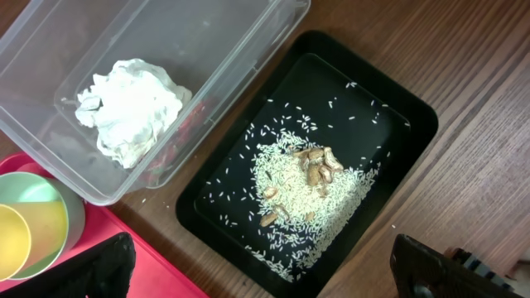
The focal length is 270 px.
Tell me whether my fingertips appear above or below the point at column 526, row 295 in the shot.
above
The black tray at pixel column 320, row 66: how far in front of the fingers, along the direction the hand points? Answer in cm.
roughly 27.7 cm
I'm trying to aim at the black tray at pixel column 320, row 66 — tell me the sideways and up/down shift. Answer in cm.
7.1 cm right, 2.5 cm up
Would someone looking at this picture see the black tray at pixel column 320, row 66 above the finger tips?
yes
